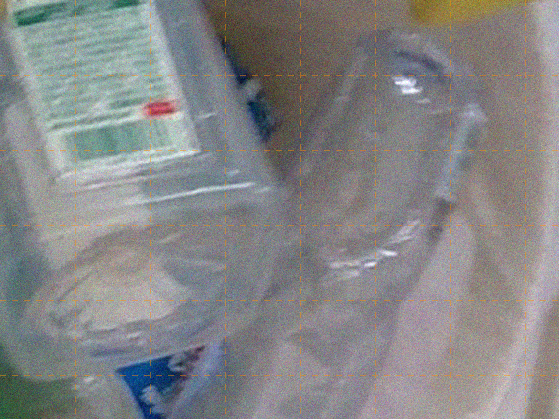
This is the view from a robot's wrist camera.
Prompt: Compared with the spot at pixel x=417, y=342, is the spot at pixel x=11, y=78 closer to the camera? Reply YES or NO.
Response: YES

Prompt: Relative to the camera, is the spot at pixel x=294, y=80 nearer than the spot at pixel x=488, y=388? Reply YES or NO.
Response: NO

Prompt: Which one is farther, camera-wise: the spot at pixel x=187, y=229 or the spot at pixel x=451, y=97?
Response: The spot at pixel x=451, y=97 is deeper.

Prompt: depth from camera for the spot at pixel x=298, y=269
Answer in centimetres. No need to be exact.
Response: 25 cm.

